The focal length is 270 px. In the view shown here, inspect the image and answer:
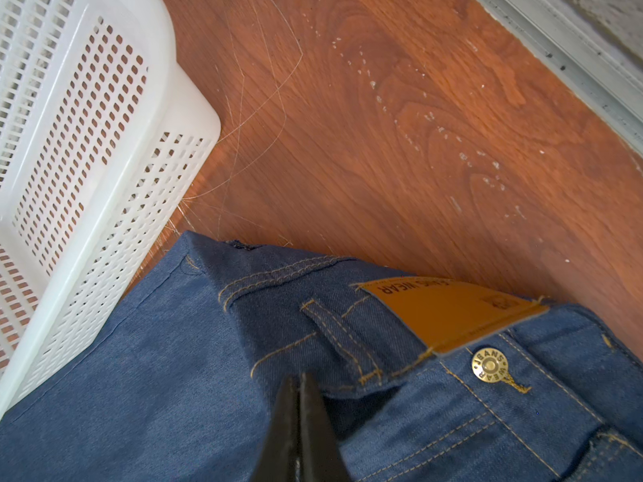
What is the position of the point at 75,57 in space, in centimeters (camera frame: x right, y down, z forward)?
(-24.8, -17.3, 24.8)

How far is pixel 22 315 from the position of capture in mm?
262

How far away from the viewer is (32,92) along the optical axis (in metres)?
0.25

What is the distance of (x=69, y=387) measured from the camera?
296 mm

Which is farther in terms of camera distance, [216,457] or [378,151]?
[216,457]

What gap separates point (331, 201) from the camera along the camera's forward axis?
20.7 centimetres

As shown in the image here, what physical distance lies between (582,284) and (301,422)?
0.19 metres

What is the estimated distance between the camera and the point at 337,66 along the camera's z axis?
197mm

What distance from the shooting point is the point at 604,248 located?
0.563ft

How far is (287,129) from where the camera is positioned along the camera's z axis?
0.690 feet

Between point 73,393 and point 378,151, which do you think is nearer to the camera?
point 378,151

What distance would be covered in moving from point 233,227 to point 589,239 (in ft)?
0.79

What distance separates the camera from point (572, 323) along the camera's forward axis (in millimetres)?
171

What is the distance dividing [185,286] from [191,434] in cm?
13.4

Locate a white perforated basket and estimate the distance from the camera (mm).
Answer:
(73, 167), 264 mm

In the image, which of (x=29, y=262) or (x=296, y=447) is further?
(x=29, y=262)

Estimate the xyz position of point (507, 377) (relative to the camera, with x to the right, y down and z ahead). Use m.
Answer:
(0.112, 0.078, 0.177)

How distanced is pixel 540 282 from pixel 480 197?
6.0cm
